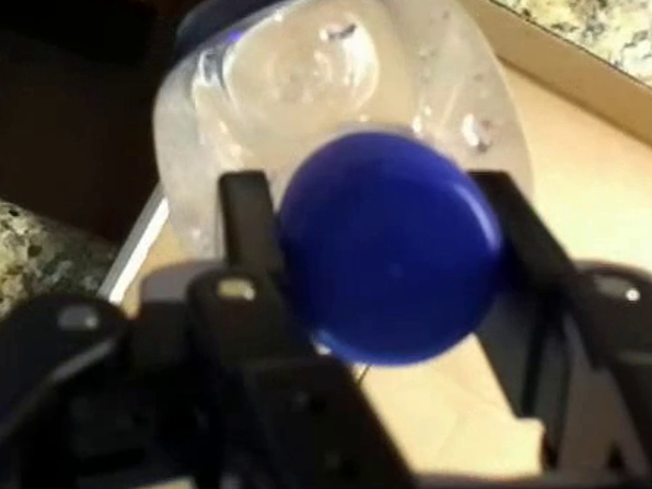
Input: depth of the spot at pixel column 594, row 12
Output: About 0.502 m
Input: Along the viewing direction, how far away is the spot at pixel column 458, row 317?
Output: About 0.154 m
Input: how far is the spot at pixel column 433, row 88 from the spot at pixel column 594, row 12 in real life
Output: About 0.345 m
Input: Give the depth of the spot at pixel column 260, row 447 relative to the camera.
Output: About 0.095 m
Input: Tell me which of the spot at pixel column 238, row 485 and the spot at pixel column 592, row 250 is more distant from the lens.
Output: The spot at pixel column 592, row 250
